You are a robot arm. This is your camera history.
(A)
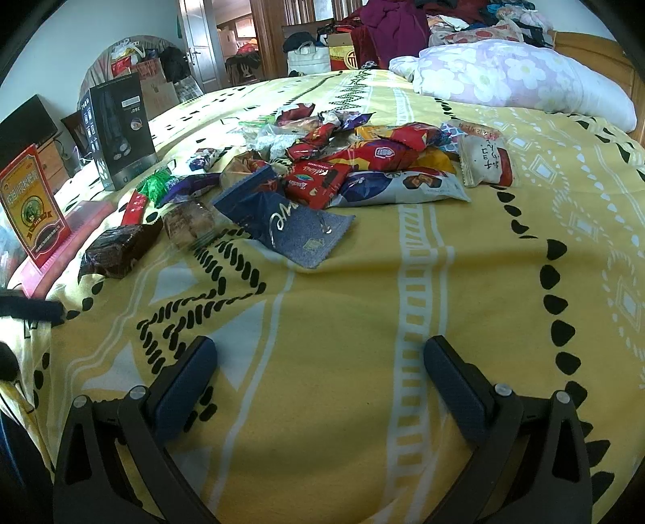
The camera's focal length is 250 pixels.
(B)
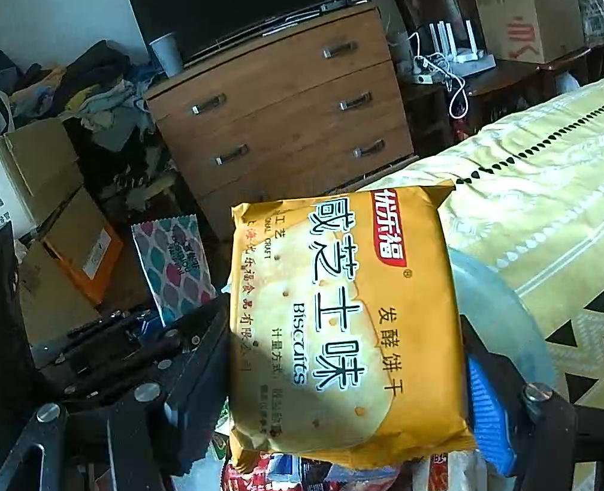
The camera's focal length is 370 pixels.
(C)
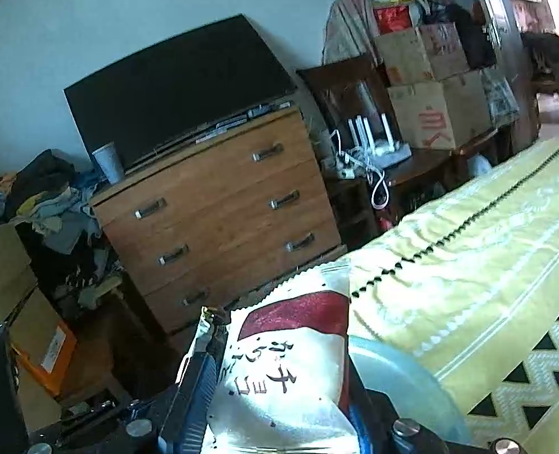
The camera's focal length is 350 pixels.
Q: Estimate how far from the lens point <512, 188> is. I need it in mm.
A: 725
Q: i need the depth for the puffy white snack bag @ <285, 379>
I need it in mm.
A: 91
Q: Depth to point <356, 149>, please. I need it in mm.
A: 1426
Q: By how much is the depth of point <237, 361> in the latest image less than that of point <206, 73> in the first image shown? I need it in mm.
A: 1566
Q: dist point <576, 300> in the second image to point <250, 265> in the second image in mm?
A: 404
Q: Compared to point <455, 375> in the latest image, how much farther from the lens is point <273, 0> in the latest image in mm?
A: 1024
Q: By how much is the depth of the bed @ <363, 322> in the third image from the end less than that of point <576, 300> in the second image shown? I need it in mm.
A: 234
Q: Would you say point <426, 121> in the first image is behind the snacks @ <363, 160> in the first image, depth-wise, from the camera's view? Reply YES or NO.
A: YES.
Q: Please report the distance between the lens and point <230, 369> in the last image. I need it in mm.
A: 101
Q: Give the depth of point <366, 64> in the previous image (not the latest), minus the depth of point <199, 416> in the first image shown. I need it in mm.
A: 970
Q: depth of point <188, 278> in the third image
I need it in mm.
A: 1141
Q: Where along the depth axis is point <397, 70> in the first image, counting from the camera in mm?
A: 663
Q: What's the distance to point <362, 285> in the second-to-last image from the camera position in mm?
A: 107
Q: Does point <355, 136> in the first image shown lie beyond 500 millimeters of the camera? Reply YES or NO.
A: NO.
